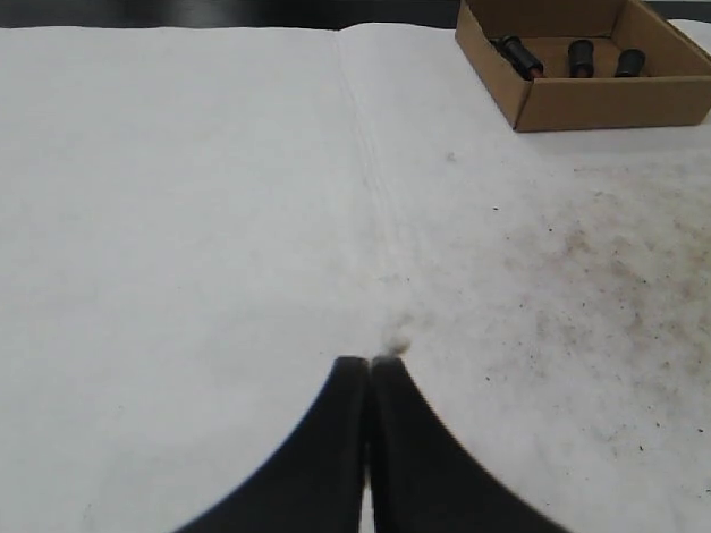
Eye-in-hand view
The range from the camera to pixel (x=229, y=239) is 30.4 centimeters.
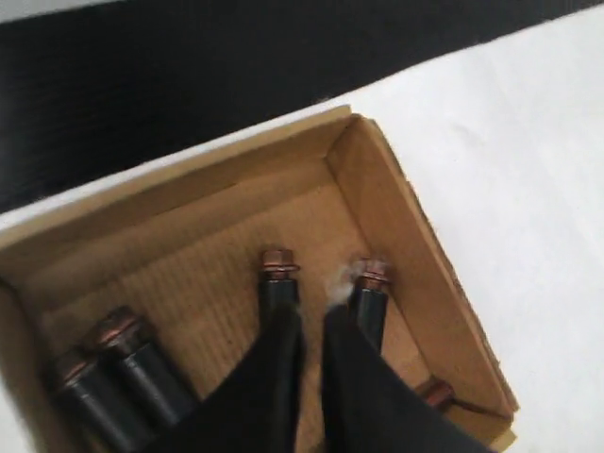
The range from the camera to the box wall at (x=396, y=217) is 21.0 centimeters.
